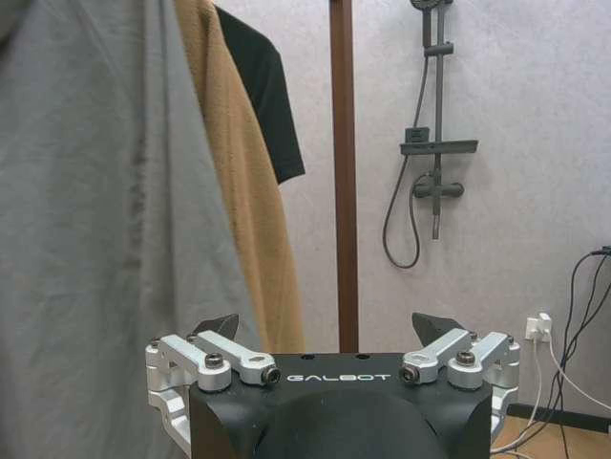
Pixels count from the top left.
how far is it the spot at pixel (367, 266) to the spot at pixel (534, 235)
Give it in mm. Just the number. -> 606
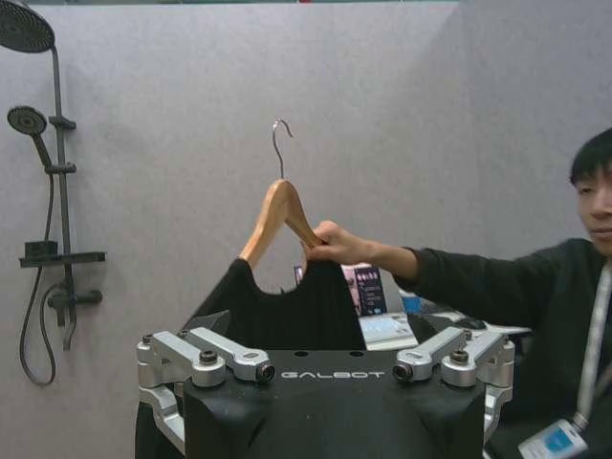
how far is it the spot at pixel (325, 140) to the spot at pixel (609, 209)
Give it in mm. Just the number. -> 1012
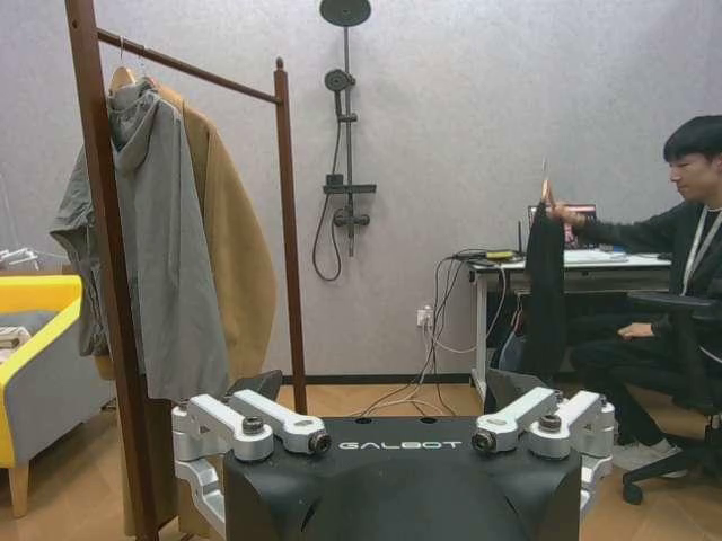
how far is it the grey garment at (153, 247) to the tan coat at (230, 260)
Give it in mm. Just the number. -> 158
